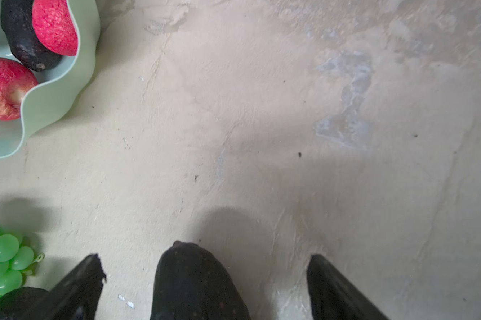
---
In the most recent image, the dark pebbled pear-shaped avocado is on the left.
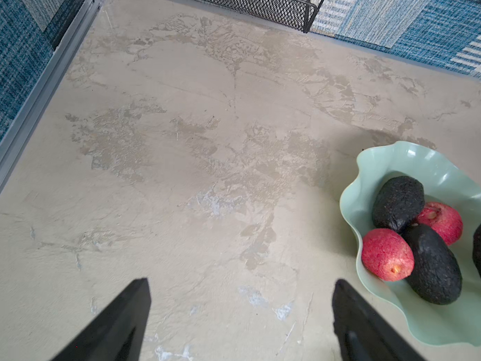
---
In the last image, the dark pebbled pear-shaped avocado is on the right.
